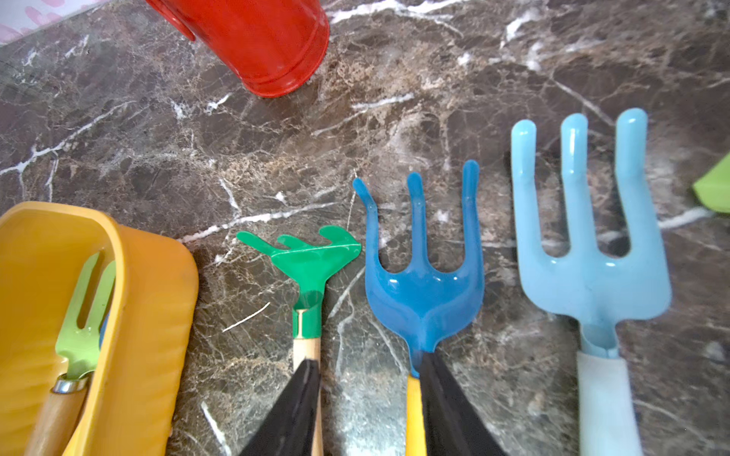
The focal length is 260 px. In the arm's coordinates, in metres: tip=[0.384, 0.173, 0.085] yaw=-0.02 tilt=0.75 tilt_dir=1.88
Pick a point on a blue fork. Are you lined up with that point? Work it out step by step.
Blue fork: pixel (424, 301)
Spot straight below the gripper: (403, 342)
Offset right in the image ≈ 0.015 m
Offset up in the image ≈ 0.024 m
Image right, in the arm's axes = (cos(yaw), sin(yaw)) = (cos(-0.02), sin(-0.02)) = (1.000, -0.020)
Image up, in the arm's axes = (-sin(yaw), cos(yaw)) = (0.020, 1.000)
Move = offset right × image right + offset up × image up = 0.015 × (1.000, -0.020) + 0.024 × (0.020, 1.000) = (0.015, 0.024) m
New position = tip + move = (0.384, 0.173) + (0.015, 0.024) = (0.399, 0.197) m
Distance to move = √(0.015² + 0.024²) = 0.028 m
Lined up (within 0.02 m)? 0.028 ≥ 0.02, so no
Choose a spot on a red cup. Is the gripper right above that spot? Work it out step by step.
Red cup: pixel (267, 37)
Spot straight below the gripper: (403, 342)
Offset right in the image ≈ -0.081 m
Offset up in the image ≈ 0.191 m
Image right, in the arm's axes = (cos(yaw), sin(yaw)) = (cos(-0.02), sin(-0.02)) = (1.000, -0.020)
Image up, in the arm's axes = (-sin(yaw), cos(yaw)) = (0.020, 1.000)
Move = offset right × image right + offset up × image up = -0.081 × (1.000, -0.020) + 0.191 × (0.020, 1.000) = (-0.077, 0.193) m
New position = tip + move = (0.384, 0.173) + (-0.077, 0.193) = (0.307, 0.366) m
Distance to move = √((-0.077)² + 0.193²) = 0.208 m
Lined up (within 0.02 m)? 0.208 ≥ 0.02, so no
